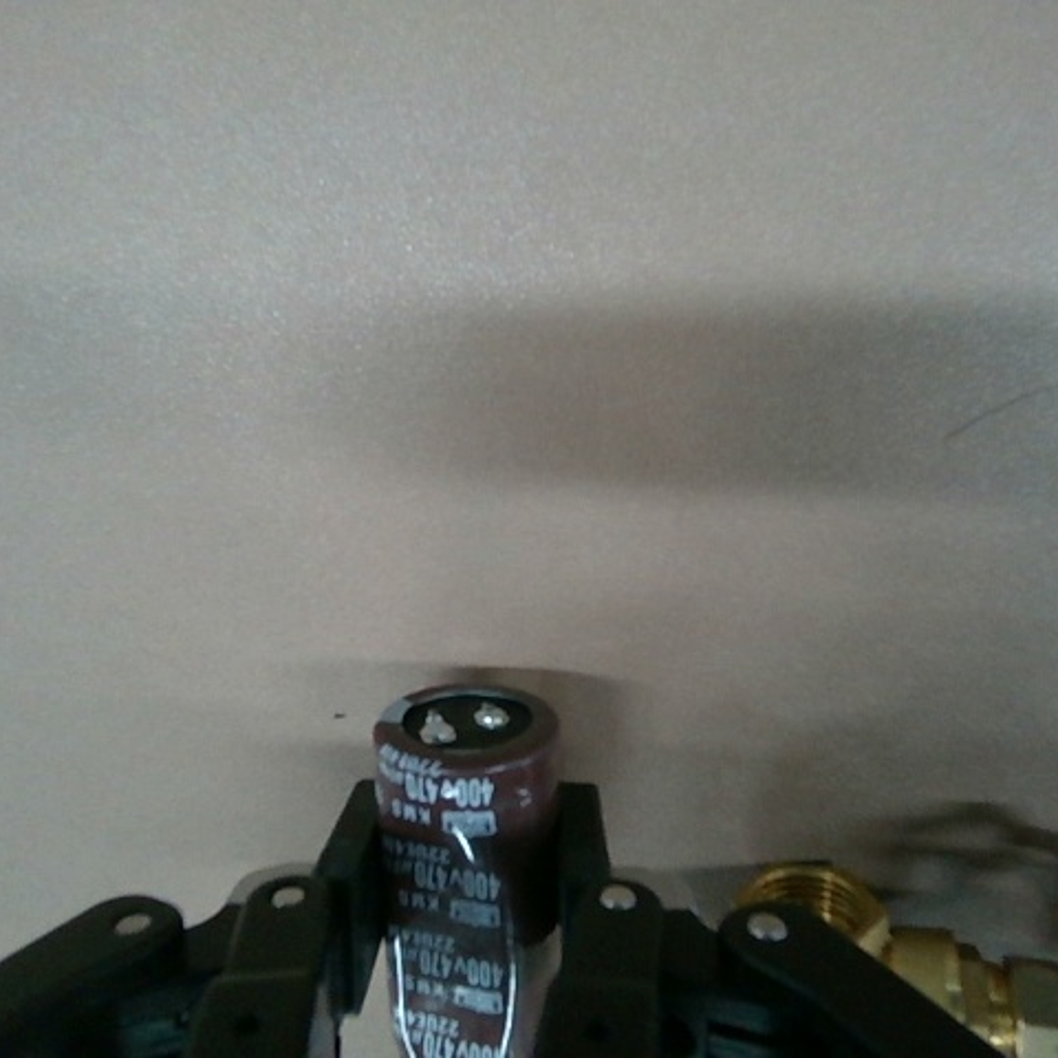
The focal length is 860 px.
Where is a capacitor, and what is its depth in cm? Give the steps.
Location: (468, 781)
Endpoints: (386, 871), (552, 871)
Size in the image = 552 - 386 = 166 px
Real size: about 2.6 cm
Distance = focal length * real size / size in the image = 860 * 2.6 / 166 = 13.5 cm
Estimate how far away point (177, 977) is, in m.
0.107
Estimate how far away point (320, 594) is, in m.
0.163
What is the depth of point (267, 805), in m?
0.175
